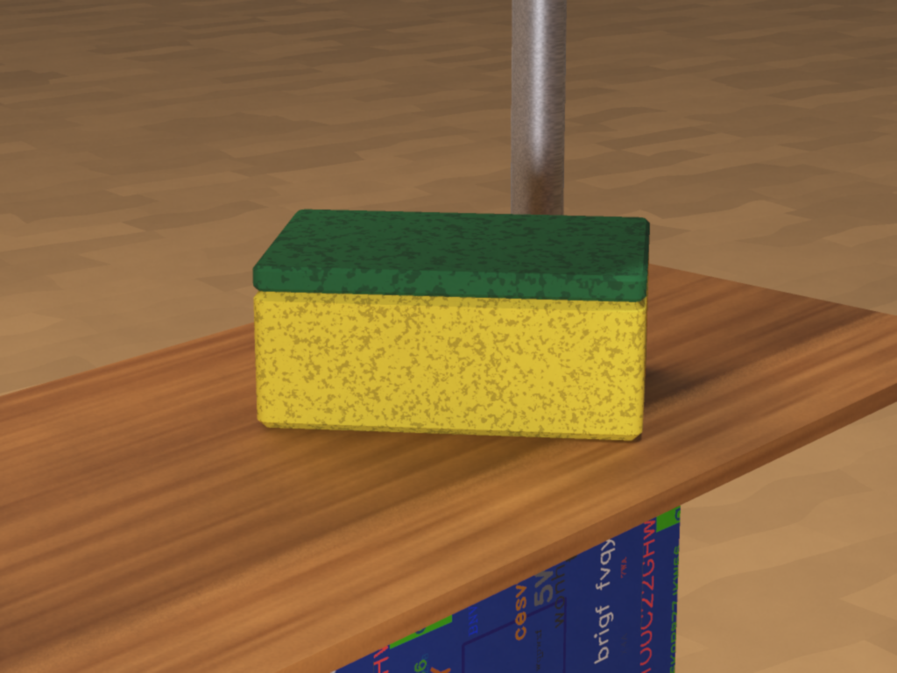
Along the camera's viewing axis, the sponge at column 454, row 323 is 0.453 metres out.
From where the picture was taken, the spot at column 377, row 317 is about 0.455 metres away.
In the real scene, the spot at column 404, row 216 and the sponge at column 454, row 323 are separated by 0.057 metres, point to point.
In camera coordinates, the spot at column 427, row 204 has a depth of 1.759 metres.
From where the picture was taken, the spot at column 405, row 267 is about 0.454 metres away.
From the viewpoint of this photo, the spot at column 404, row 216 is 0.501 metres away.
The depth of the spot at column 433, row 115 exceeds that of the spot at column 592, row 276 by 1.713 metres.
